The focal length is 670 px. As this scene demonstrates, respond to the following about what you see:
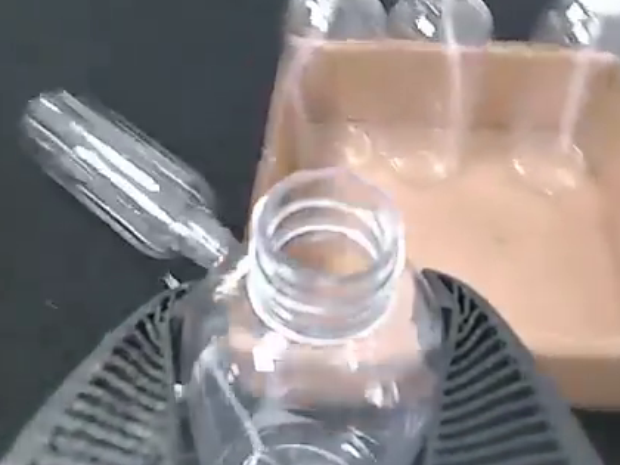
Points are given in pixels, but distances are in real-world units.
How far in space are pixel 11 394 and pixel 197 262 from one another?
0.08 metres

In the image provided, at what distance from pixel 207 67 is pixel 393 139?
108mm

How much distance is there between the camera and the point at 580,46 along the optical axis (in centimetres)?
24.2

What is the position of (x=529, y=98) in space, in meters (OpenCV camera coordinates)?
(0.094, -0.057, 0.280)

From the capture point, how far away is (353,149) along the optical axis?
0.30 m

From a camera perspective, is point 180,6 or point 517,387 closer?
point 517,387

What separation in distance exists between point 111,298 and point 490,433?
217 mm

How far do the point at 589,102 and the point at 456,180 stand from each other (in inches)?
2.51

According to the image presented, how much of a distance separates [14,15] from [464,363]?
13.74 inches

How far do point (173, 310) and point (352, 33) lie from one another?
0.17 meters

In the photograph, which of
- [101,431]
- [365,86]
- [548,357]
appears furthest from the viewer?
[365,86]

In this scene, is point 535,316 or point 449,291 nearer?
point 449,291

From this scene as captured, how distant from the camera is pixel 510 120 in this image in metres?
0.30

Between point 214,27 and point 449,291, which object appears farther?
point 214,27

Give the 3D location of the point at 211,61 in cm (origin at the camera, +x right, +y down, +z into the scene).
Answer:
(-5.1, -8.8, 34.1)

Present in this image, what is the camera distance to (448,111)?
279 millimetres

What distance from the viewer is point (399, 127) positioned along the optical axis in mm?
295

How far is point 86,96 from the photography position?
30.2 cm

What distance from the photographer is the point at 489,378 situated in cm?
9.7

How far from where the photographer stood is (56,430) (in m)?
0.09

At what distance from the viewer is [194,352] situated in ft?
0.35

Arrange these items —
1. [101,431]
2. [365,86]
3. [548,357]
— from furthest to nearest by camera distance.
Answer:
1. [365,86]
2. [548,357]
3. [101,431]

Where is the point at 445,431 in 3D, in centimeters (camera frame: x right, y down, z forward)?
(1.8, 2.7, 9.2)
